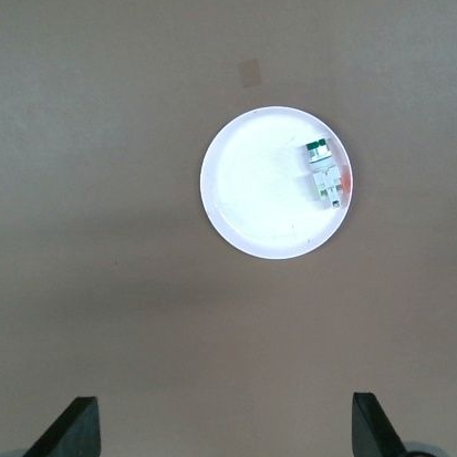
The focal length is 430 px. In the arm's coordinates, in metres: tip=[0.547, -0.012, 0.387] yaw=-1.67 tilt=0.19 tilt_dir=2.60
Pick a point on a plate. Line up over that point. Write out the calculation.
Plate: at (263, 204)
Where the gripper would land: (272, 211)
Gap right in the picture ≈ -0.011 m
Gap up in the picture ≈ 0.009 m
Picture right, in the arm's axes = (cos(yaw), sin(yaw)) = (cos(-1.67), sin(-1.67)) = (-0.099, -0.995)
Picture up, in the arm's axes = (-sin(yaw), cos(yaw)) = (0.995, -0.099)
Move = gap right × picture right + gap up × picture up = -0.011 × (-0.099, -0.995) + 0.009 × (0.995, -0.099) = (0.010, 0.010) m
Goal = tip + move = (0.547, -0.012) + (0.010, 0.010) = (0.557, -0.002) m
Length of the move = √(0.010² + 0.010²) = 0.014 m
Already lined up (within 0.02 m)? 0.014 < 0.02, so yes
